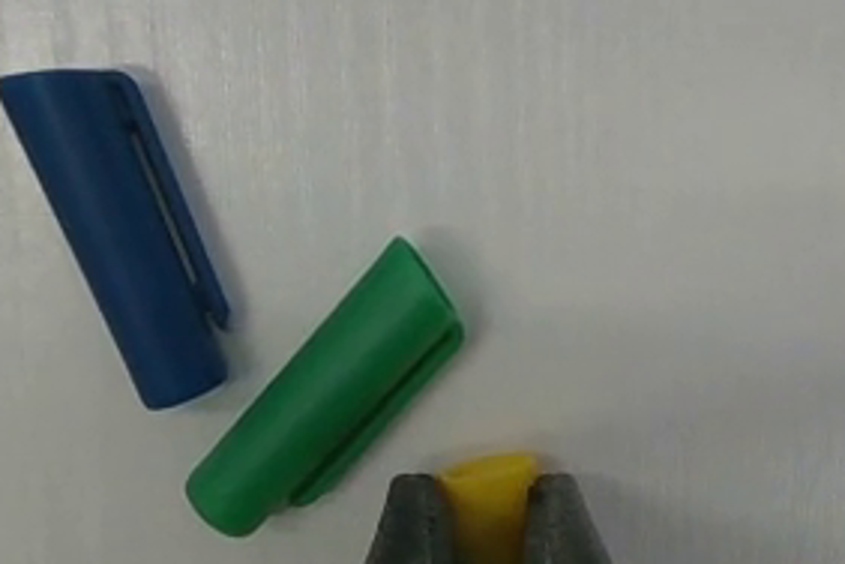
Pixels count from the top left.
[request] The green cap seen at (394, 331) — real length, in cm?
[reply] ~4.0 centimetres
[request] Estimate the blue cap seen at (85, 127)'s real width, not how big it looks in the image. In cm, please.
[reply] ~1.4 centimetres
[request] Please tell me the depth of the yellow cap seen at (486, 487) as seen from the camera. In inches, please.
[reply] ~5.4 inches
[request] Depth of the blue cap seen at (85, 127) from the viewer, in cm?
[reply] ~13.0 centimetres
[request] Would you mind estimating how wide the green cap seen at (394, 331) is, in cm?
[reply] ~1.4 centimetres
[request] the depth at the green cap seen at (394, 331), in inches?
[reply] ~5.4 inches
